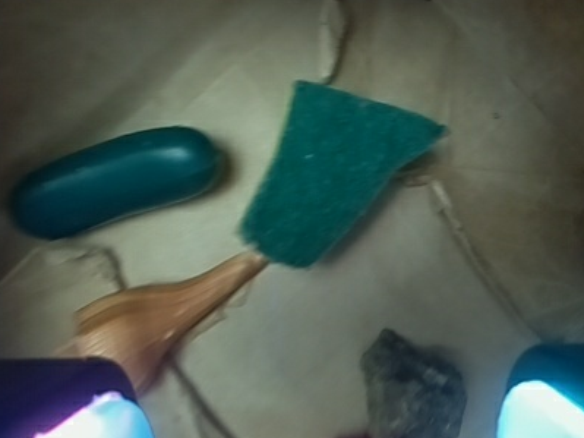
Pick the farther one: point (x=97, y=328) or point (x=126, y=84). Tell me briefly. Answer: My answer is point (x=126, y=84).
How far away from the viewer does point (x=202, y=299) sit? Answer in millimetres. Tell me briefly. Answer: Roughly 156 mm from the viewpoint.
From the viewpoint of this shot, is point (x=224, y=22) under 90 mm away? (Y/N) Answer: N
how far away is point (x=246, y=302) from point (x=473, y=106)
Answer in millimetres. Tell me briefly. Answer: About 102 mm, straight-line.
